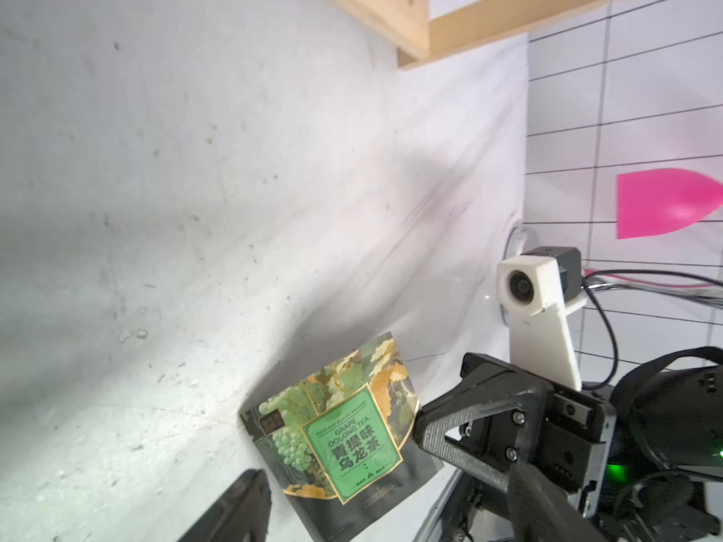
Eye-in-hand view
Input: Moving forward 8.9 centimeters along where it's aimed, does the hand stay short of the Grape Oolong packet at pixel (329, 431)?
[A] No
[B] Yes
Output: A
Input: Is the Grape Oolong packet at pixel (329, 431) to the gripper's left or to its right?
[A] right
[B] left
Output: B
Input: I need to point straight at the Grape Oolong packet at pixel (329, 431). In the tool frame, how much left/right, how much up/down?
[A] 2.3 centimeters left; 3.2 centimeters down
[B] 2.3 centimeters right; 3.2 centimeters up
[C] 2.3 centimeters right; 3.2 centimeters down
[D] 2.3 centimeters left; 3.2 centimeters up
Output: A
